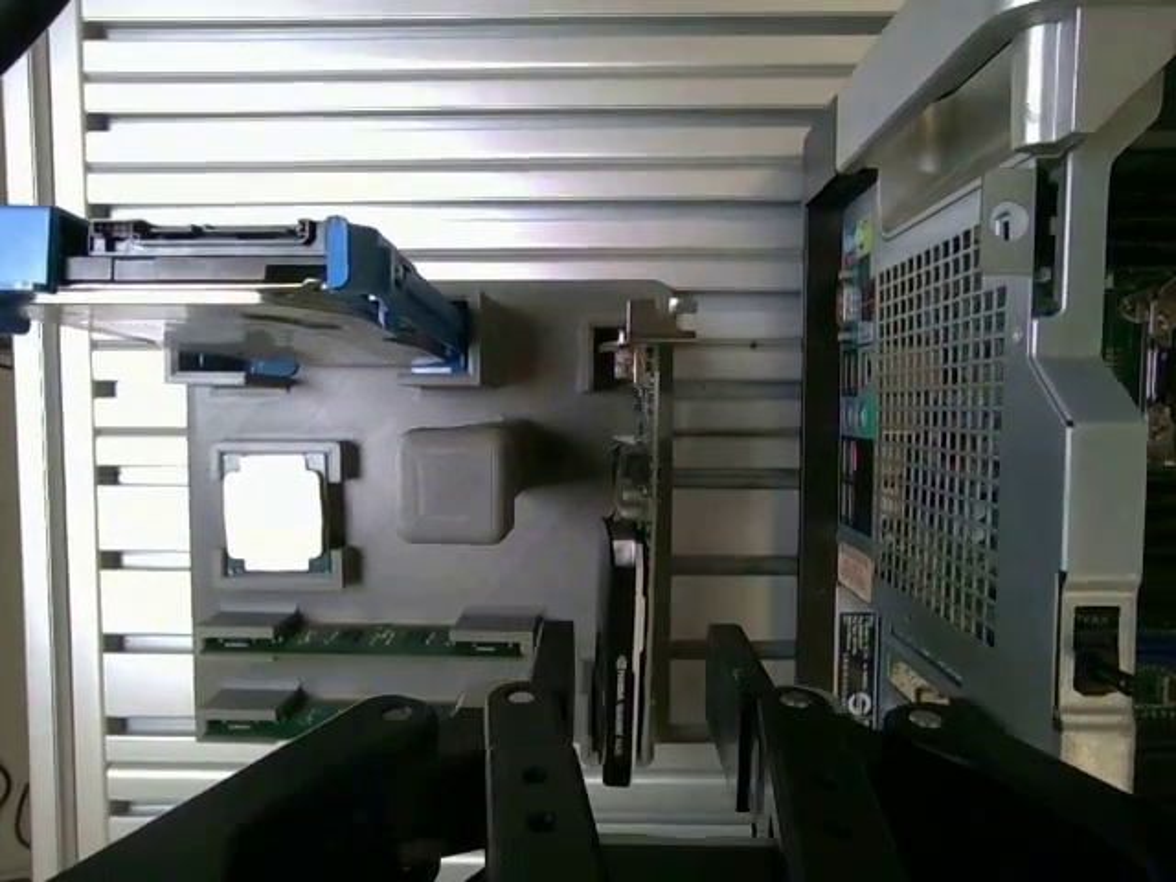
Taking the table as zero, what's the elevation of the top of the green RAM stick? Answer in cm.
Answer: It reaches 2.6 cm.
